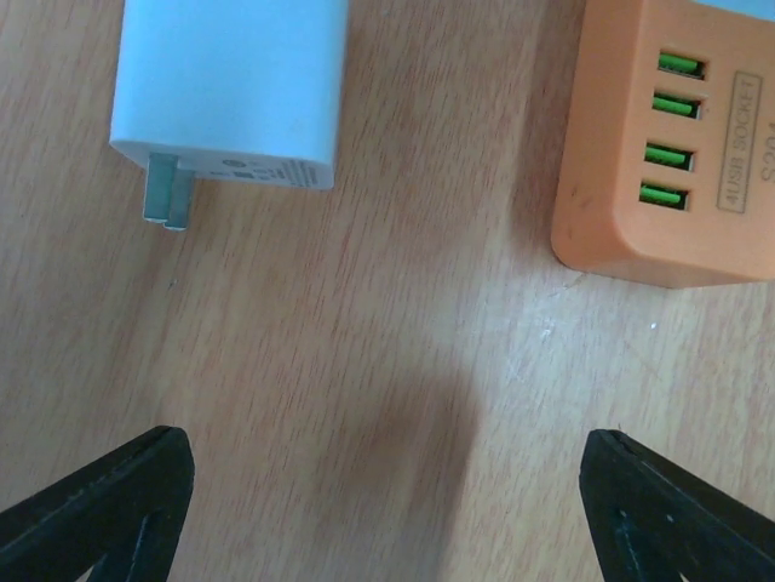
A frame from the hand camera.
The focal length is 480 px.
Question: Should the TCP slide left or right to align with the orange power strip near [666, 190]?
Answer: From what I can see, right.

Question: Where along the depth axis is the orange power strip near [666, 190], counting from the camera? In m, please.
Answer: 0.109 meters.

Question: how far is the orange power strip near [666, 190] off the gripper line vertically in the hand cam
In m, please.
Answer: Offset is 0.044 meters up.

